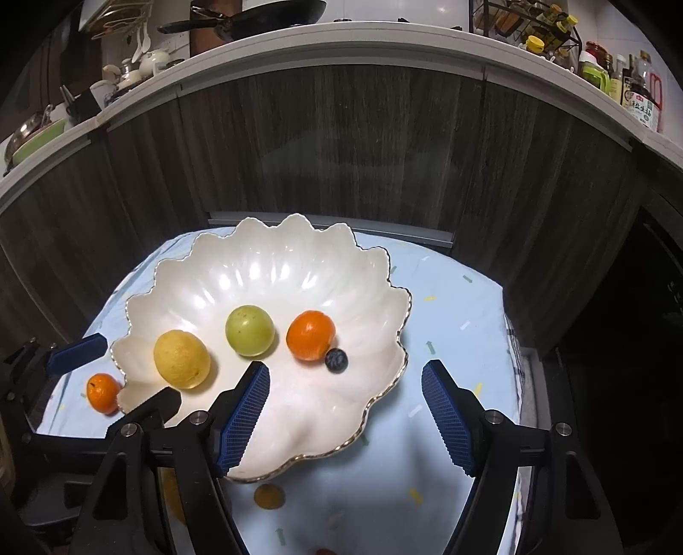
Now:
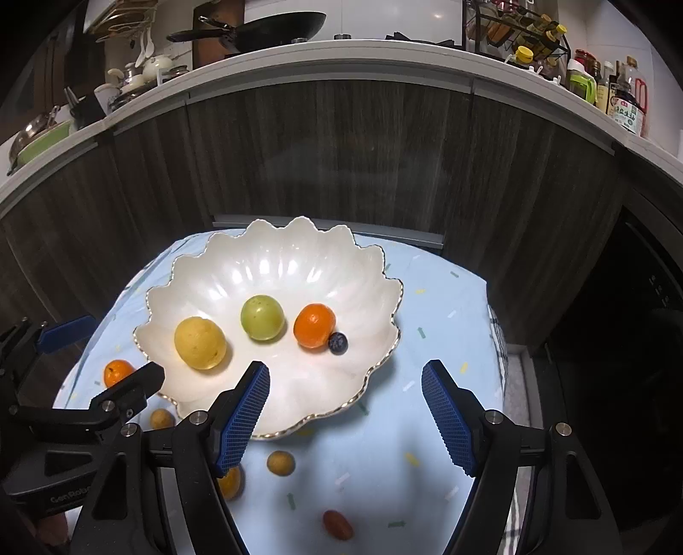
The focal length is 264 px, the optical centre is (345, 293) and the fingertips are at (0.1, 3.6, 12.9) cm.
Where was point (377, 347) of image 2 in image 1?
[380, 370]
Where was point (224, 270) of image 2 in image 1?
[211, 275]
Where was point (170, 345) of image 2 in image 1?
[149, 360]
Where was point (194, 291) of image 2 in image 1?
[178, 299]
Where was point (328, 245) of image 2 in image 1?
[326, 246]
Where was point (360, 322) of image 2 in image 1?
[362, 338]
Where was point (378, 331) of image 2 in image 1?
[382, 349]
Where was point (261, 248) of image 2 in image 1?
[251, 250]
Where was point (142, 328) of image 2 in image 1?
[120, 342]
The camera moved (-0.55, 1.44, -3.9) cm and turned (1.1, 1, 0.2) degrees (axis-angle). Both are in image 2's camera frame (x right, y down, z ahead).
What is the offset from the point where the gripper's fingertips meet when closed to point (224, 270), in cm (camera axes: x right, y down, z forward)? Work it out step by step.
Same point in image 1: (211, 275)
Lens distortion: too large to triangulate
Depth ≈ 32.8 cm
Right of the camera ≈ -16.3 cm
Down from the camera ≈ -3.1 cm
Offset = (right, down, depth) - fingertips = (-16.3, -3.1, 32.8) - (0.1, 3.6, 12.9) = (-16.4, -6.7, 19.9) cm
Between the fingers? no
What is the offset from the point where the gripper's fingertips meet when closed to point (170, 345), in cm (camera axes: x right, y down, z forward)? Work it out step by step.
Same point in image 1: (149, 360)
Lens distortion: too large to triangulate
Depth ≈ 24.0 cm
Right of the camera ≈ -19.4 cm
Down from the camera ≈ 5.7 cm
Offset = (right, down, depth) - fingertips = (-19.4, 5.7, 24.0) - (0.1, 3.6, 12.9) = (-19.5, 2.1, 11.1) cm
Between the fingers? no
